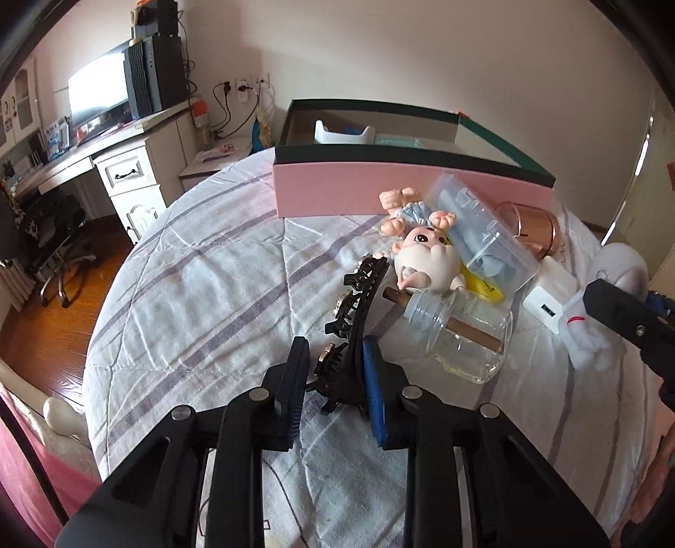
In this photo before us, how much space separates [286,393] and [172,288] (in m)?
0.113

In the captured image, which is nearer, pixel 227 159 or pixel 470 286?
pixel 470 286

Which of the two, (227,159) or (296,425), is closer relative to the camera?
(296,425)

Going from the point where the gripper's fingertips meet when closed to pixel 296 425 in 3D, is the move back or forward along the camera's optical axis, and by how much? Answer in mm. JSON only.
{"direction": "back", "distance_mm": 52}

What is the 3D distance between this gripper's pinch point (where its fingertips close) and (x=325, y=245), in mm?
73

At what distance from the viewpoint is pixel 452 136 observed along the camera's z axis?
0.359m

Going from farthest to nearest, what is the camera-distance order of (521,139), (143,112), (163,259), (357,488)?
(521,139) > (143,112) > (163,259) > (357,488)

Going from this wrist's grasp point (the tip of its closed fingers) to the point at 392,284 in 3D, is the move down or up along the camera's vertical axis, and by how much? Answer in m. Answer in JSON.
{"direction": "up", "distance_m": 0.031}

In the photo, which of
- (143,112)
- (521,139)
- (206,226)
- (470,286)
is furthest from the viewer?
(521,139)

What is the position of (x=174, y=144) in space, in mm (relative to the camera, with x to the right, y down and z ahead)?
(-651, -549, 826)

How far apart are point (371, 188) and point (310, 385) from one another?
14.5cm

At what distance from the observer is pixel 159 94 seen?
66.7 cm

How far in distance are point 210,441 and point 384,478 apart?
0.225 feet

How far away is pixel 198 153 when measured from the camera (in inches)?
39.97

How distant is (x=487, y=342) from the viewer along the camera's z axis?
0.109 metres

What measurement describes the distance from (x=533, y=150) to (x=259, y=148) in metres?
1.700

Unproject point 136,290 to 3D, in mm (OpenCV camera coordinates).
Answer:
(-133, 9, 140)

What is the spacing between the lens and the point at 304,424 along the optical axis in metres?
0.097

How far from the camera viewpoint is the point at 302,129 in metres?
0.339

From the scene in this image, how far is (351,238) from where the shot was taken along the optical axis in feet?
0.596

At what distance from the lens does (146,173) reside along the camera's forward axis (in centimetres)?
72.3

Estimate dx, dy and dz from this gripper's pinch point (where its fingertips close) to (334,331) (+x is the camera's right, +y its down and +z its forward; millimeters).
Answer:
(1, -9, -8)

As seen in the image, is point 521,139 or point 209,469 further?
point 521,139

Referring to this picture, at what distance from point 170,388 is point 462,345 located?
0.148 m

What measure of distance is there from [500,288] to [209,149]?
129.0cm

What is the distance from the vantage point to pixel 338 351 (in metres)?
0.114

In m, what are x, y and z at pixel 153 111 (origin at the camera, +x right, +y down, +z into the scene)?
(-0.735, -0.684, 0.715)
